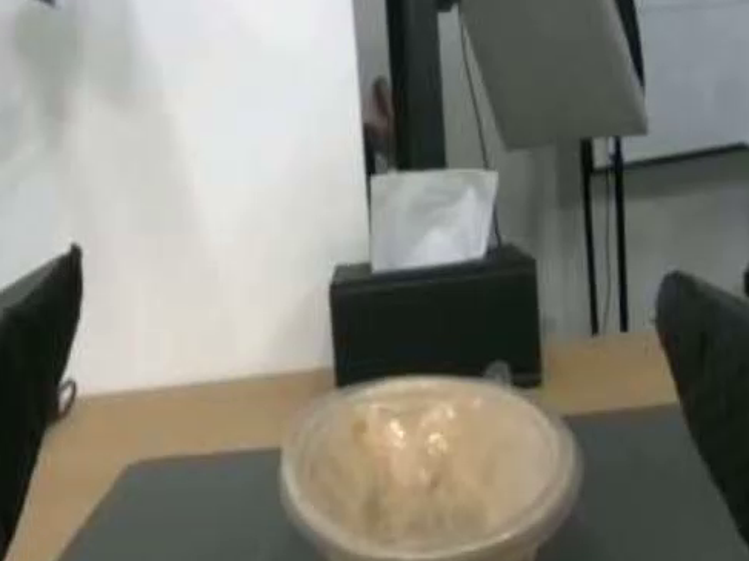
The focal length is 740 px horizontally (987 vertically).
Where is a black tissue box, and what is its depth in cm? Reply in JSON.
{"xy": [451, 320], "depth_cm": 71.9}
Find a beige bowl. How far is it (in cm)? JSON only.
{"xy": [431, 484], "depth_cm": 46.2}
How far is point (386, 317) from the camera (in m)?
0.723
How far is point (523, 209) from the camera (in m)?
2.869
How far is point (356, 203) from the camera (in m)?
0.878
